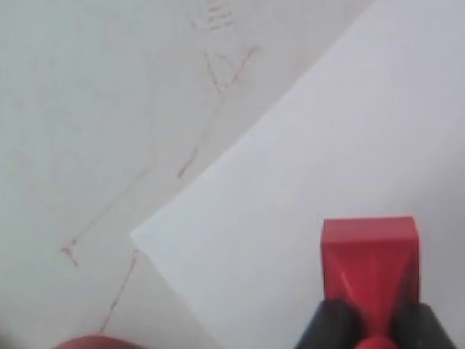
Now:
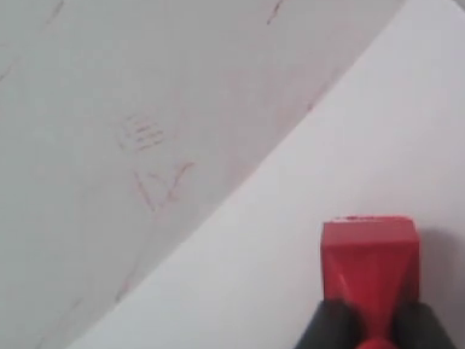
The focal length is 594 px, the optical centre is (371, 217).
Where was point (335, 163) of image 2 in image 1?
[397, 60]
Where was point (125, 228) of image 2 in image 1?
[190, 107]
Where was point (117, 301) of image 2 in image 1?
[179, 176]
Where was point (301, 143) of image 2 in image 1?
[366, 36]
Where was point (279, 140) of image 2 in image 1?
[345, 32]
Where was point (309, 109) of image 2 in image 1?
[377, 2]
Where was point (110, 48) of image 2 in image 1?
out of view
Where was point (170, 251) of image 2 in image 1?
[232, 133]
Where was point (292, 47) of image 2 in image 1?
out of view
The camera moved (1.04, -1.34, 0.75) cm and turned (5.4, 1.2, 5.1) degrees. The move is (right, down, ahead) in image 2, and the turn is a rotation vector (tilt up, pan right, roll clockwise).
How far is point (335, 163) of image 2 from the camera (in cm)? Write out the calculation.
In image 1: (397, 60)
Lens distortion: small
Without the rotation = (397, 60) rotated by (-5.4, -1.2, -5.1) degrees = (373, 118)
Disparity in y = 118 − 163 = -45 px
Pixels from centre = 118 − 217 = -99 px
Depth = (focal length × move down − pixels from centre × move ahead) / disparity = (594 × (-1.34) − (-99) × 0.75) / (-45) = (-795.96 − (-74.25)) / (-45) = -721.71 / (-45) = 16.0 cm
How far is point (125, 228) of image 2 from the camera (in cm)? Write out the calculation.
In image 1: (190, 107)
Lens distortion: small
Without the rotation = (190, 107) rotated by (-5.4, -1.2, -5.1) degrees = (172, 180)
Disparity in y = 180 − 228 = -48 px
Pixels from centre = 180 − 217 = -37 px
Depth = (focal length × move down − pixels from centre × move ahead) / disparity = (594 × (-1.34) − (-37) × 0.75) / (-48) = (-795.96 − (-27.75)) / (-48) = -768.21 / (-48) = 16.0 cm
